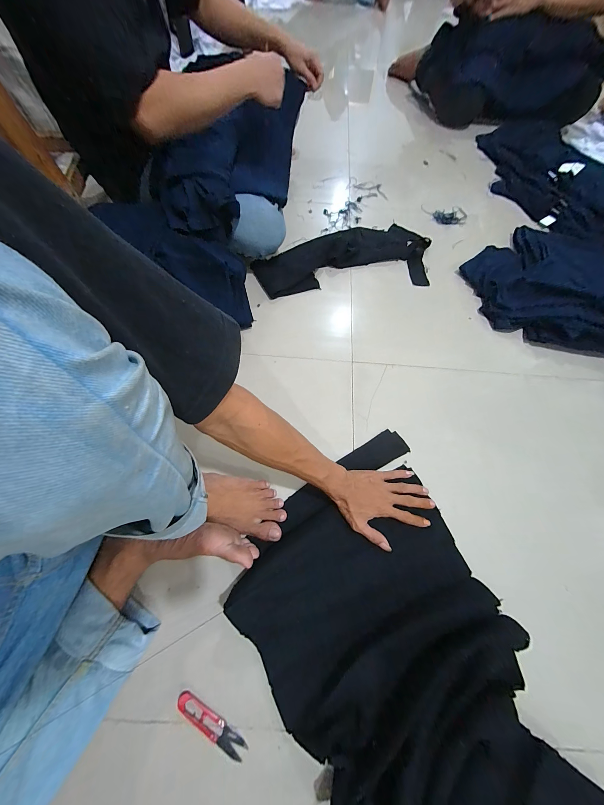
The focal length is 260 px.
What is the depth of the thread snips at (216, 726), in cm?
34.4
